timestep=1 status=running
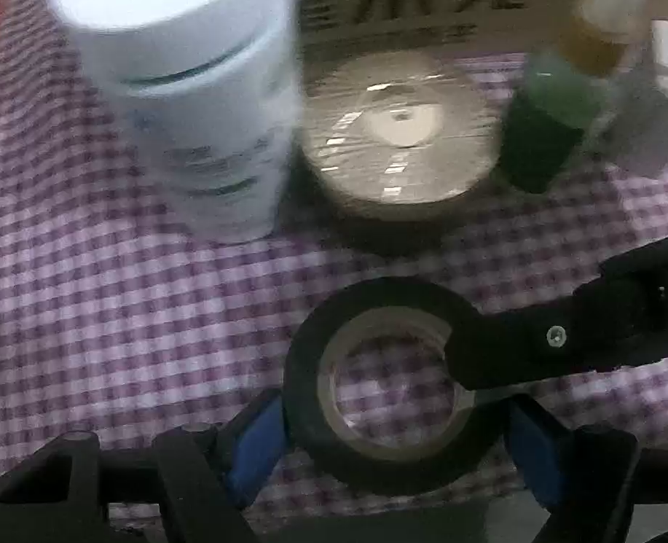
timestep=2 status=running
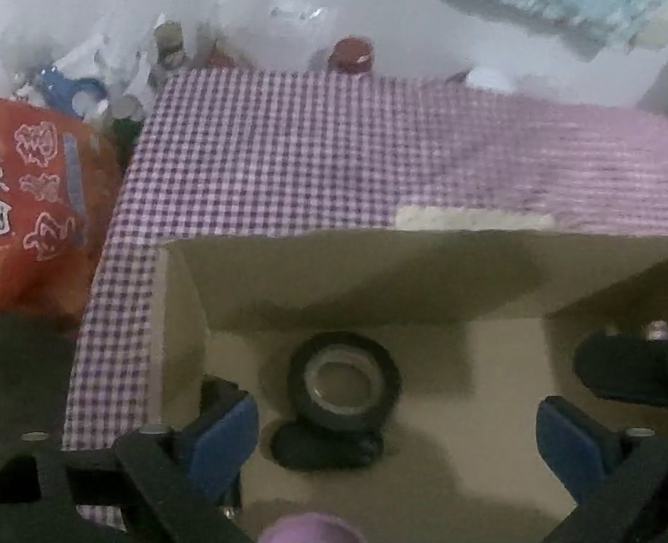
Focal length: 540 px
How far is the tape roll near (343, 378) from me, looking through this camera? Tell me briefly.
31.5 cm from the camera.
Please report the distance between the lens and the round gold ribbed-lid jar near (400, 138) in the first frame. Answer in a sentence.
I'd say 14.6 cm.
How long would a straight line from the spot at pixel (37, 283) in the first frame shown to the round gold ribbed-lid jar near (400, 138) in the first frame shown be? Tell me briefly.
Straight line: 13.7 cm.
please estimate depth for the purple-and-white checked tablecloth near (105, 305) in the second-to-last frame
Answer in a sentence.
It's 17.5 cm away.
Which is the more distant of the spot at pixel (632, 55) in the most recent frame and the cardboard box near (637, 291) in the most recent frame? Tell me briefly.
the spot at pixel (632, 55) in the most recent frame
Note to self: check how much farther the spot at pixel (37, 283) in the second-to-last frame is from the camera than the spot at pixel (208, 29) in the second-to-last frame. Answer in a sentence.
My estimate is 8.5 cm.
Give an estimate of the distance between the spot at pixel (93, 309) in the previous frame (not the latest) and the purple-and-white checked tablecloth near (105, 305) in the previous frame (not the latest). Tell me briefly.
Roughly 0.5 cm.
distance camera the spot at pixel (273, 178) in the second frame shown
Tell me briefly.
Depth: 38.2 cm.
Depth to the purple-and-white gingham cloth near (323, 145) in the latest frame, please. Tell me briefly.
About 39.9 cm.
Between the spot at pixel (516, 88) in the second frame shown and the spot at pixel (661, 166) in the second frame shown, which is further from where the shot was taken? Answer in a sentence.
The spot at pixel (516, 88) in the second frame shown is further.
